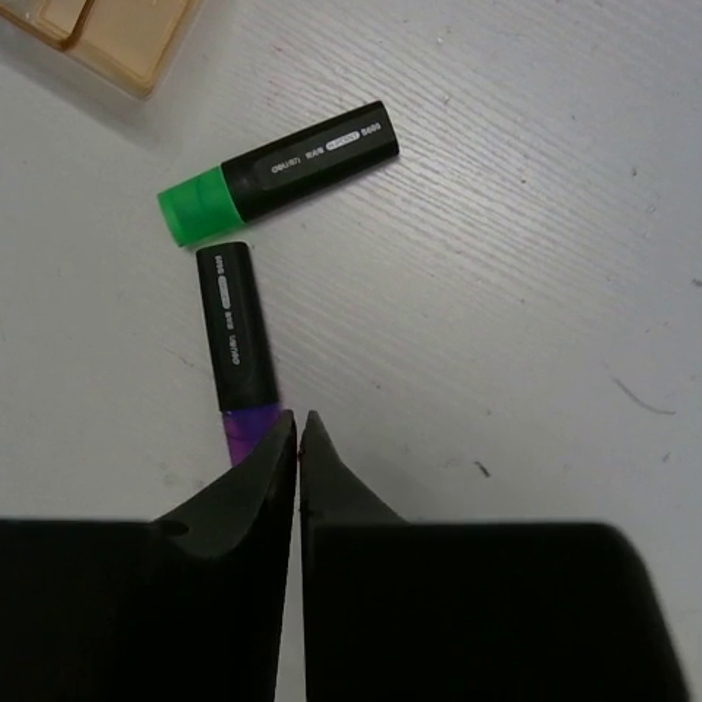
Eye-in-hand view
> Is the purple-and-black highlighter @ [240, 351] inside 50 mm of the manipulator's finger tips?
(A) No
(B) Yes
A
